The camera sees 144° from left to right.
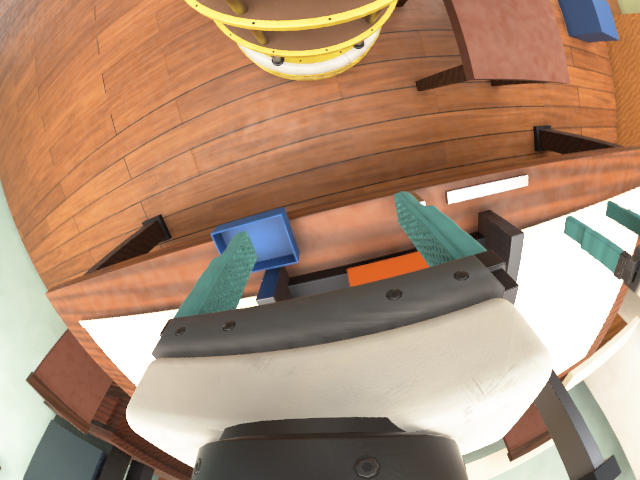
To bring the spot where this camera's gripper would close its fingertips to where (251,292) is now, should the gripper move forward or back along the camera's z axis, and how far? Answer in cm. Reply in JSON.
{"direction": "forward", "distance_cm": 30.9}

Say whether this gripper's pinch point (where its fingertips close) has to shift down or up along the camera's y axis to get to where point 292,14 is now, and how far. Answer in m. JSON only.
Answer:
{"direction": "up", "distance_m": 0.416}

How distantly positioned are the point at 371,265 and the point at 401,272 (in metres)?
0.058

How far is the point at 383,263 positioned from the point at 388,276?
39mm

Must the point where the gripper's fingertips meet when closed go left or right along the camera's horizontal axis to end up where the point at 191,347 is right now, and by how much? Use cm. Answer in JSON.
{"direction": "left", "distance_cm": 4.1}

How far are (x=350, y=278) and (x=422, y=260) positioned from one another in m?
0.122

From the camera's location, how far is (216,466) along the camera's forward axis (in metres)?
0.028

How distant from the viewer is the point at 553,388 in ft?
0.984

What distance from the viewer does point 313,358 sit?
0.176 ft

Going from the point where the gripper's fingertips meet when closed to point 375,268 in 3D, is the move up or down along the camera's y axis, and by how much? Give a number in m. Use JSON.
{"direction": "down", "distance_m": 0.057}

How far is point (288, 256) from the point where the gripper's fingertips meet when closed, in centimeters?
27.0

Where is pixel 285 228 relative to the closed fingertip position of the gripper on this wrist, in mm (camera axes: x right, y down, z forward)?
(-56, -8, 210)

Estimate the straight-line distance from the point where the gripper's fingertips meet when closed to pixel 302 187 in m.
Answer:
1.025

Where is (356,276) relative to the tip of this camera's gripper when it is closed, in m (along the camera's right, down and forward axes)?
(0.057, 0.069, 0.220)

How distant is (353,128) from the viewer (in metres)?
1.057

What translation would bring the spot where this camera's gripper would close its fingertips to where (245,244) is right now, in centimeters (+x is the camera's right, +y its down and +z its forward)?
(-5.5, 1.3, -1.0)

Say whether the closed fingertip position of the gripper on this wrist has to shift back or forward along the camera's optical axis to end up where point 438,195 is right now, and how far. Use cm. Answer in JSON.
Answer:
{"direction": "forward", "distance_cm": 22.0}

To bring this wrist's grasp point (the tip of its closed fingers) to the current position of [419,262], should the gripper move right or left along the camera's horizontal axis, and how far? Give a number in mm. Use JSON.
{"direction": "right", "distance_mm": 159}

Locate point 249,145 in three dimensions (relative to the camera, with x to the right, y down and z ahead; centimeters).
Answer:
(-32.5, -43.6, 108.8)

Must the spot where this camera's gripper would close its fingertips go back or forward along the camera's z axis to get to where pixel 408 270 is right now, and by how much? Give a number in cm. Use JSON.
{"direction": "forward", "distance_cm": 19.4}
